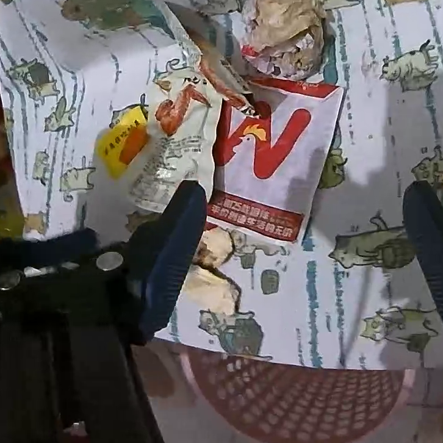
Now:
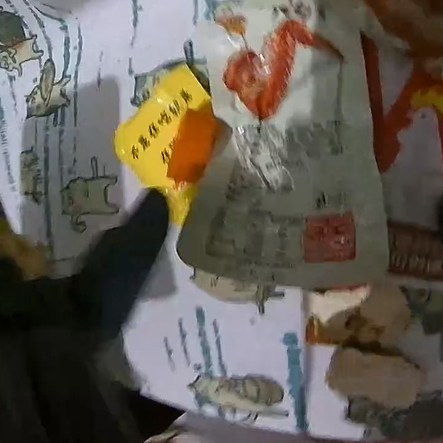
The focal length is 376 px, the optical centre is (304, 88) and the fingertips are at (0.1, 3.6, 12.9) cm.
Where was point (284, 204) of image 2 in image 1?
[170, 175]
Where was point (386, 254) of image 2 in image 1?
[216, 209]
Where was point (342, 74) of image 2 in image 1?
[207, 113]
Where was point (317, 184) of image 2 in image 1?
[186, 167]
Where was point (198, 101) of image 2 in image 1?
[141, 125]
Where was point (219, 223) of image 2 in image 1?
[138, 182]
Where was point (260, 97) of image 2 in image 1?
[169, 124]
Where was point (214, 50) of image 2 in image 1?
[154, 99]
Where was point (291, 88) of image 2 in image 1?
[184, 120]
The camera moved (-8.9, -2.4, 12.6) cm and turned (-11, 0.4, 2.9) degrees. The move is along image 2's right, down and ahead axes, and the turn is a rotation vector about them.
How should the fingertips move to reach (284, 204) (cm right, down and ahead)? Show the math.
In image 1: (170, 175)
Lens distortion: too large to triangulate
Depth ~ 13.2 cm
Right of the camera = (x - centre x) * depth / focal length = (284 - 304) * 13.2 / 376 = -0.7 cm
Down from the camera = (y - centre y) * depth / focal length = (204 - 88) * 13.2 / 376 = 4.1 cm
Offset = (right, down, depth) - fingertips = (-0.7, 4.1, 13.2) - (0.1, 3.6, 12.9) = (-0.8, 0.5, 0.3) cm
Would closing now pinch that exact spot? yes
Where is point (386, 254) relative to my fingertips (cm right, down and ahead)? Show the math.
In image 1: (216, 209)
Lens distortion: too large to triangulate
Depth ~ 11.3 cm
Right of the camera ~ 2.7 cm
Down from the camera ~ 5.5 cm
Offset = (right, down, depth) - fingertips = (2.7, 5.5, 11.3) - (0.1, 3.6, 12.9) = (2.6, 1.9, -1.6) cm
Would closing now pinch that exact spot? maybe
